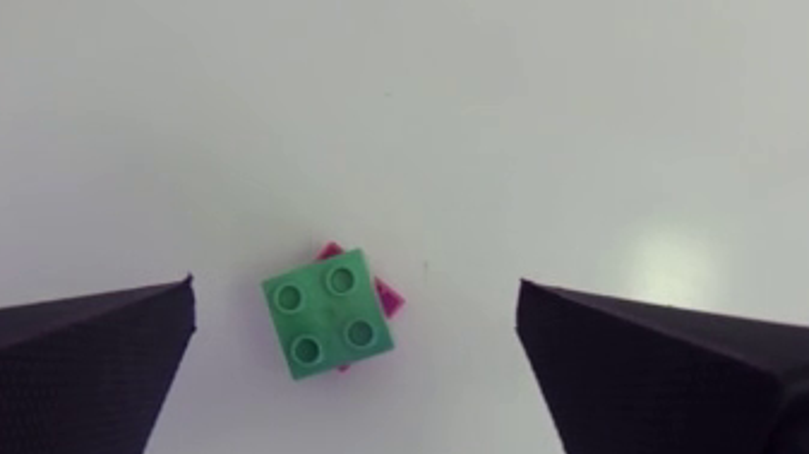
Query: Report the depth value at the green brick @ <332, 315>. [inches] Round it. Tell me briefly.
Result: From where the picture was taken, the green brick @ <332, 315> is about 6 inches away.
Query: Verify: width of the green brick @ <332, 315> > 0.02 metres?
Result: Yes.
